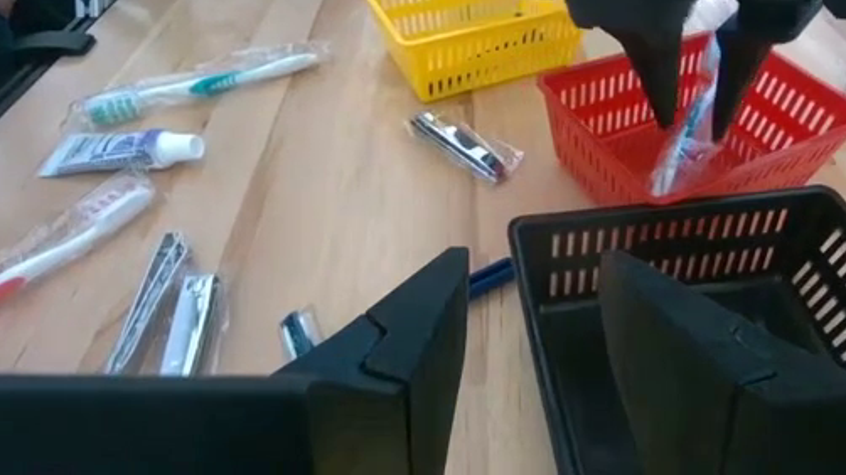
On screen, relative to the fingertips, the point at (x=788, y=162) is higher.
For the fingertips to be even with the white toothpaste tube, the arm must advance 22.1 centimetres.
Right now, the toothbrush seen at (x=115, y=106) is 38.2 centimetres from the gripper tips.
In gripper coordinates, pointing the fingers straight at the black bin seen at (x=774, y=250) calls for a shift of 12.4 centimetres right and 7.0 centimetres down.
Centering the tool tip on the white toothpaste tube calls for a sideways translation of 21.9 centimetres left.
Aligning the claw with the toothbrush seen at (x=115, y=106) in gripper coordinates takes 27.0 centimetres left and 3.2 centimetres down.
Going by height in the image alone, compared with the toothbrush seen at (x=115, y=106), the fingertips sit lower.
